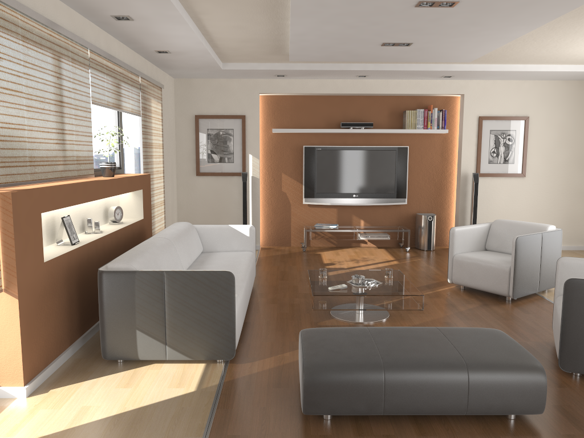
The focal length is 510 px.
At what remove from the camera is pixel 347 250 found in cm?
757

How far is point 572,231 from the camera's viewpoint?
7.66 m

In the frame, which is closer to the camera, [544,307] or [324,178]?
[544,307]

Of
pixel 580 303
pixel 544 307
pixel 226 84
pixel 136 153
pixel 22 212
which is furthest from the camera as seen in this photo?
pixel 226 84

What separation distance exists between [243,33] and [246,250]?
2.22m

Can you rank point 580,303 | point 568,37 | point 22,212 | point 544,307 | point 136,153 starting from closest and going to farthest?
point 22,212
point 580,303
point 544,307
point 568,37
point 136,153

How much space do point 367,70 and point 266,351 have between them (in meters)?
4.26

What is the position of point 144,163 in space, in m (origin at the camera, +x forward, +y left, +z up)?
(5.73, 1.68, 0.62)

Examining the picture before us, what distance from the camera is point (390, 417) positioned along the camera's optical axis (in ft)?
9.00

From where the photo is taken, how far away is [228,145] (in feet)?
24.4

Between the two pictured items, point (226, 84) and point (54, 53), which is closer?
point (54, 53)

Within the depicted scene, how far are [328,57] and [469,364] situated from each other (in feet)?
13.2

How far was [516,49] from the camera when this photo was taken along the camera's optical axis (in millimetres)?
5629

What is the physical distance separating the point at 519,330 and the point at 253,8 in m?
3.40

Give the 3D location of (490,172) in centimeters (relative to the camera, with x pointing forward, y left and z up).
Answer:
(753, -296, 69)

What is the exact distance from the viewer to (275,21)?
14.7 feet

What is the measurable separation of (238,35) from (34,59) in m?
2.24

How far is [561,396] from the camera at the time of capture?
2999 millimetres

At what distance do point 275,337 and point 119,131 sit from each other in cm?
307

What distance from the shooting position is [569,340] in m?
3.19

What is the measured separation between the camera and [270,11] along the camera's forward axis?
4174mm

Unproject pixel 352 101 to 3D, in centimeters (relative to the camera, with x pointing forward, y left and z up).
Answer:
(763, -91, 177)

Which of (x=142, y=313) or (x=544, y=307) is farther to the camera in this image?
(x=544, y=307)
